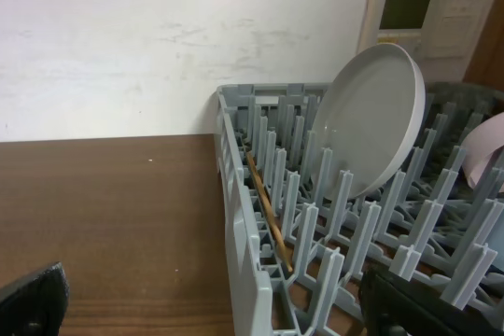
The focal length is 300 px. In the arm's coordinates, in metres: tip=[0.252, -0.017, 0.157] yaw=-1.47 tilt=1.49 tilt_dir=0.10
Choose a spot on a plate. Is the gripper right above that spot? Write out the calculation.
Plate: at (372, 106)
Going straight down, the gripper lands: below the picture
Gap right in the picture ≈ 0.189 m
Gap up in the picture ≈ 0.278 m
Picture right, in the arm's axes = (cos(yaw), sin(yaw)) = (cos(-1.47), sin(-1.47)) = (0.101, -0.995)
Picture up, in the arm's axes = (-sin(yaw), cos(yaw)) = (0.995, 0.101)
Move = gap right * picture right + gap up * picture up = 0.189 * (0.101, -0.995) + 0.278 * (0.995, 0.101) = (0.296, -0.160) m
New position = tip + move = (0.252, -0.017) + (0.296, -0.160) = (0.548, -0.177) m
Length of the move = sqrt(0.296^2 + (-0.160)^2) = 0.336 m
Lined up (within 0.02 m)? 0.336 >= 0.02, so no
